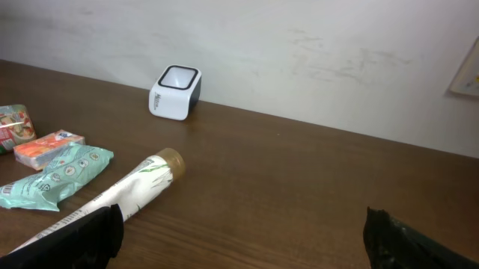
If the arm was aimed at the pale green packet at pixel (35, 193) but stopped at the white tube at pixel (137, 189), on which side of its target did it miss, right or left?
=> right
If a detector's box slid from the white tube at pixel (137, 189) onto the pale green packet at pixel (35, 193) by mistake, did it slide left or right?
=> left
